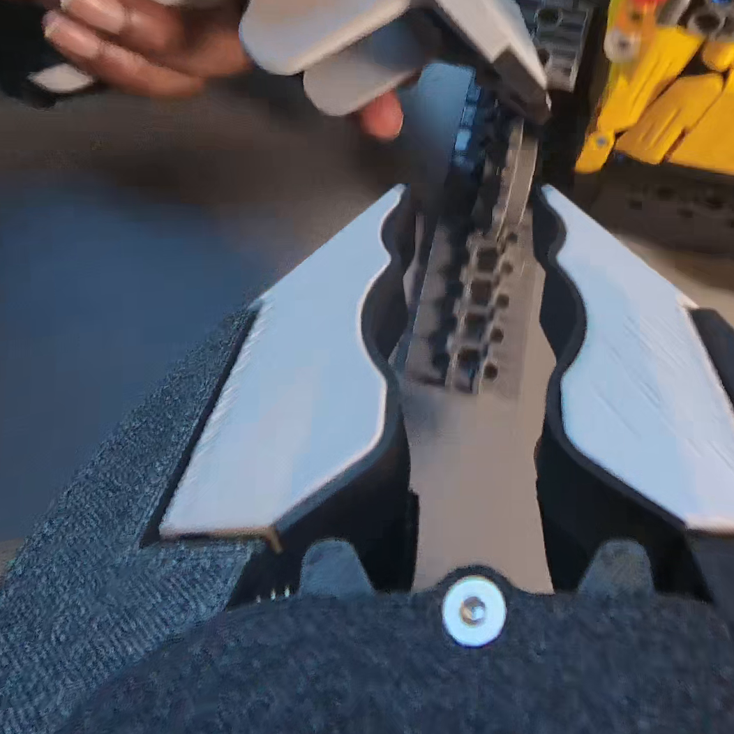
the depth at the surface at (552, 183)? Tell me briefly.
168 mm.

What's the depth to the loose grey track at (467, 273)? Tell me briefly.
Somewhere near 176 mm.

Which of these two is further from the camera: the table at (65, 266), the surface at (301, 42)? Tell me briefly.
The table at (65, 266) lies farther out.

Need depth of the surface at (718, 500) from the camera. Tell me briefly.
Close to 63 mm.

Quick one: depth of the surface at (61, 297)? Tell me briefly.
200 mm or so.

